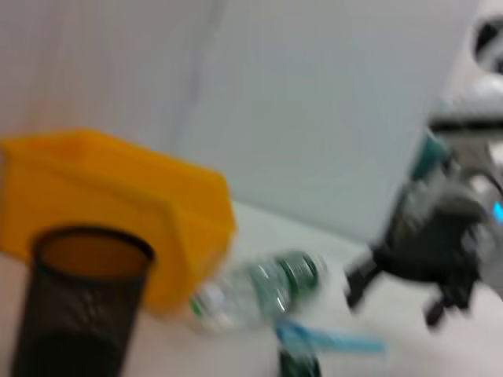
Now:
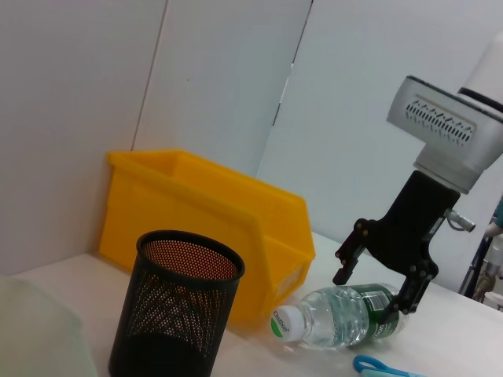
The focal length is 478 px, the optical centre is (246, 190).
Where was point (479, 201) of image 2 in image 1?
[390, 161]
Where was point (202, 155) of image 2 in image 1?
[112, 132]
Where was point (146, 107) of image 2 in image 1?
[39, 86]
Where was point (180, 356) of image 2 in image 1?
[90, 353]
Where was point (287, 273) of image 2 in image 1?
[205, 251]
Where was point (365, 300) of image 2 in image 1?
[284, 269]
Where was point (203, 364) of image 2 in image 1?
[117, 358]
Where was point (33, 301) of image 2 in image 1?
out of view
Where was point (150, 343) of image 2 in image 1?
[56, 345]
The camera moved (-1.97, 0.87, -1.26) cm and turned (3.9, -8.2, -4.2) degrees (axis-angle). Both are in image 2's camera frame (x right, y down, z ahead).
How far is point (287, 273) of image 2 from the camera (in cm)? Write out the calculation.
Match in image 1: (205, 251)
Lens distortion: small
Corrected for the turn = (205, 251) rotated by (-3.9, 8.2, 4.2) degrees = (268, 284)
Parallax in x = 268 - 287 = -19 px
Pixels from centre = 268 - 246 = 22 px
Depth = (focal length * move right - pixels from centre * move ahead) / parallax = (478 * (-1.97) - 22 * (-1.26)) / (-19) = (-941.66 - (-27.72)) / (-19) = -913.94 / (-19) = 48.1 cm
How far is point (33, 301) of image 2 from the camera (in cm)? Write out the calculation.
Match in image 1: out of view, so can't triangulate
Depth: about 34.8 cm
